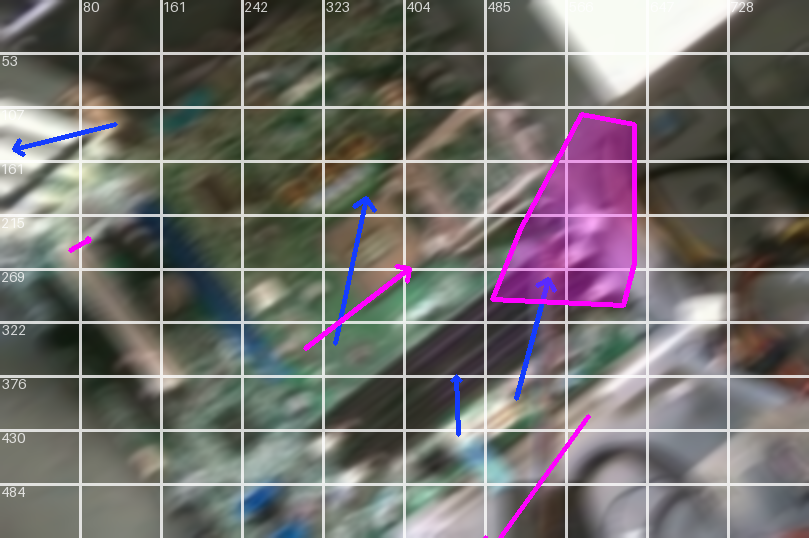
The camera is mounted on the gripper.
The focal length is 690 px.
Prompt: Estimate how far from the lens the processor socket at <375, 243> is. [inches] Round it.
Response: Around 13 inches.

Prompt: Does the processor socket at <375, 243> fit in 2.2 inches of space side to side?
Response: Yes.

